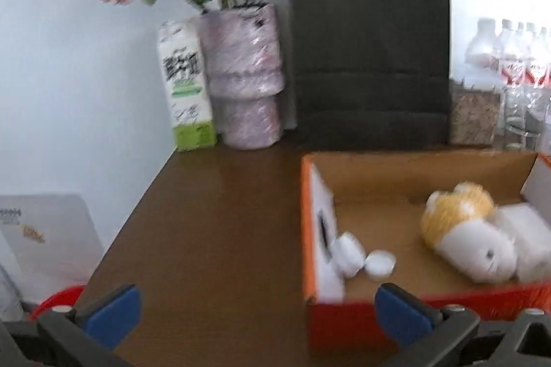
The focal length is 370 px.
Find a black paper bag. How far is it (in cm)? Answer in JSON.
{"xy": [368, 49], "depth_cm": 52.0}
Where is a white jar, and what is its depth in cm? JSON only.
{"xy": [349, 253], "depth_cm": 33.5}
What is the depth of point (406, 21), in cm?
48.4
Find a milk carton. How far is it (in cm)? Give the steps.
Location: (186, 85)
Edges: (165, 89), (204, 81)
Size in the image = √((204 − 165)² + (89 − 81)²) = 40 px
Real size ≈ 6.8 cm
Distance from the camera = focal length × real size / size in the image = 370 × 6.8 / 40 = 62.9 cm
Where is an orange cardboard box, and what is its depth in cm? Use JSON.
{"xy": [348, 323], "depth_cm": 25.2}
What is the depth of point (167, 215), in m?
0.49
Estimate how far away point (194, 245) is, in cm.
42.8
